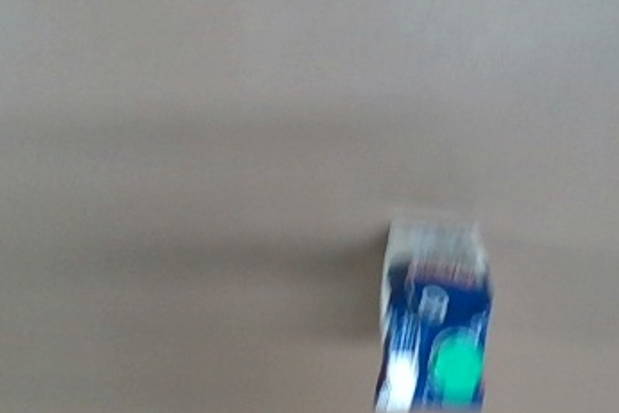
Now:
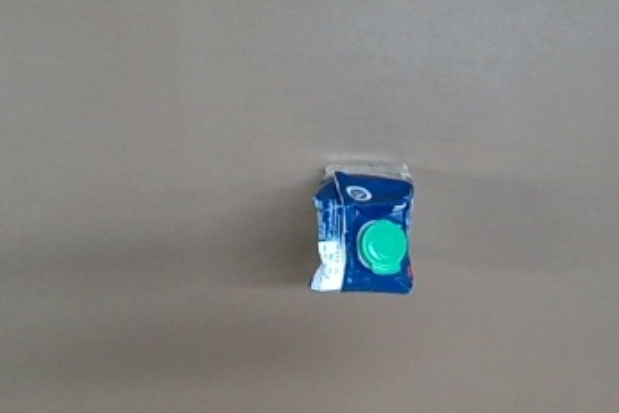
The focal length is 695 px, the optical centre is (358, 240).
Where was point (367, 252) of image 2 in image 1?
[442, 373]
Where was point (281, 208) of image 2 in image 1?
[341, 262]
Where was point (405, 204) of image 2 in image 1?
[483, 312]
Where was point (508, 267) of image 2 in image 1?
[576, 335]
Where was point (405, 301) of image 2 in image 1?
hidden
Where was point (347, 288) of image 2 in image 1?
[418, 404]
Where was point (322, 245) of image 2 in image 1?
[394, 360]
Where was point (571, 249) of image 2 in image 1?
out of view
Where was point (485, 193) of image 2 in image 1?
[558, 259]
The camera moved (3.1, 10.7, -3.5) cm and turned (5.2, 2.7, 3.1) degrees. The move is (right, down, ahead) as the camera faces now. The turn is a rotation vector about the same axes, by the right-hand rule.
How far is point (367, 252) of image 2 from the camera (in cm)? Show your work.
Same point in image 1: (442, 373)
Lens distortion: small
Without the rotation = (442, 373) rotated by (-5.2, -2.7, -3.1) degrees = (419, 435)
Disparity in y = 435 − 252 = 183 px
Pixels from centre = 435 − 240 = 195 px
Depth = (focal length × move down − pixels from centre × move ahead) / disparity = (695 × 10.7 − 195 × (-3.5)) / 183 = (7436.5 − (-682.5)) / 183 = 8119 / 183 = 44.4 cm
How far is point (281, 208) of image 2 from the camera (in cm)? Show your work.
Same point in image 1: (341, 262)
Lens distortion: small
Without the rotation = (341, 262) rotated by (-5.2, -2.7, -3.1) degrees = (311, 327)
Disparity in y = 327 − 208 = 119 px
Pixels from centre = 327 − 240 = 87 px
Depth = (focal length × move down − pixels from centre × move ahead) / disparity = (695 × 10.7 − 87 × (-3.5)) / 119 = (7436.5 − (-304.5)) / 119 = 7741 / 119 = 65.1 cm
